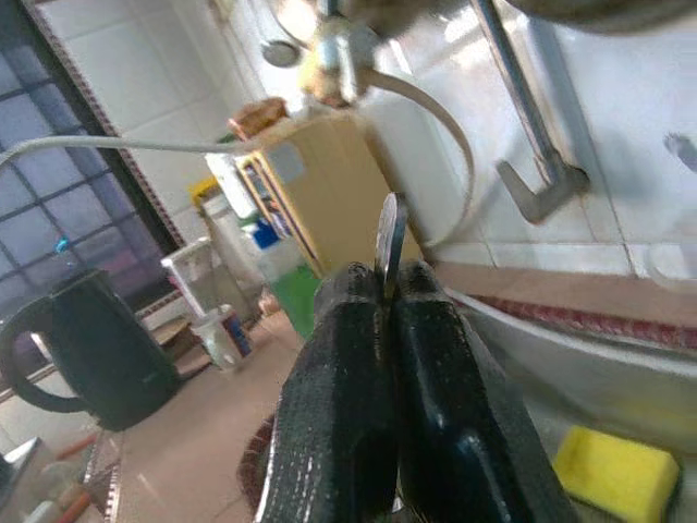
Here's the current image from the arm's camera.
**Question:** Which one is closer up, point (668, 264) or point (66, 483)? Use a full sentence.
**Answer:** Weighing point (668, 264) against point (66, 483) for camera distance, the nearer is point (668, 264).

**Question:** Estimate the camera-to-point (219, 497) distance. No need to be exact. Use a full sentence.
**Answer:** Along the camera's viewing axis, point (219, 497) is 43 centimetres out.

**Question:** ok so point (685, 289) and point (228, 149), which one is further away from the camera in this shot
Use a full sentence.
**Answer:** Of point (685, 289) and point (228, 149), the one sitting further away is point (228, 149).

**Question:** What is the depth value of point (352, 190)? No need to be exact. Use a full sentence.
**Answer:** Point (352, 190) is at a depth of 64 centimetres.

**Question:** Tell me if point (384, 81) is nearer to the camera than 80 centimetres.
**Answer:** Yes.

